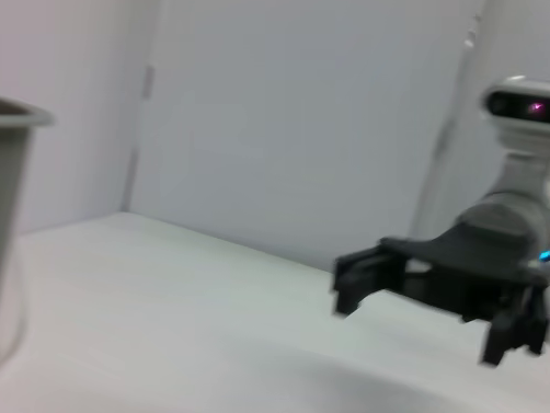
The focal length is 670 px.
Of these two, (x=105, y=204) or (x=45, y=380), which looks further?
(x=105, y=204)

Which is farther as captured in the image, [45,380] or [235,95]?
[235,95]

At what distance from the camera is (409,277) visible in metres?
0.445

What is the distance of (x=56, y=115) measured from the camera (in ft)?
2.429

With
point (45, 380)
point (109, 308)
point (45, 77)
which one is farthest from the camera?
point (45, 77)

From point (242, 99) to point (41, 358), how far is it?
1.637 ft

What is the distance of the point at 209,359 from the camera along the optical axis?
1.767ft

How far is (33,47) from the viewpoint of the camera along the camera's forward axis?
677 mm

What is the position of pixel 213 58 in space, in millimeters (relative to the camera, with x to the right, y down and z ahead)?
(-82, -196, 892)

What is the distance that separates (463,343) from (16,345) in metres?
0.461

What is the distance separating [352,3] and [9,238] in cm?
65.3

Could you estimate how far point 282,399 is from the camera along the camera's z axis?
499 millimetres

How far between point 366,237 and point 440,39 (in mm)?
260

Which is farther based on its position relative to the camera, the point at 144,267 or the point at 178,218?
the point at 178,218

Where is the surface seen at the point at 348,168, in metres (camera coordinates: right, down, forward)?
(0.096, -0.050, 0.869)

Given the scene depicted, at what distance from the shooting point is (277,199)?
896mm

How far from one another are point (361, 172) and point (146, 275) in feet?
1.050

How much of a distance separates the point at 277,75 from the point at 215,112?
9.8 centimetres

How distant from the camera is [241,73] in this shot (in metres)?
0.885

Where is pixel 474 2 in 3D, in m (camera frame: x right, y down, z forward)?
(0.236, -0.241, 0.812)

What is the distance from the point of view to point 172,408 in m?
0.452

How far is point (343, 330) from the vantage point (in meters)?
0.675

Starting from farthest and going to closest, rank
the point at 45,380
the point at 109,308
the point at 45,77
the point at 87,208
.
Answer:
the point at 87,208 > the point at 45,77 > the point at 109,308 > the point at 45,380
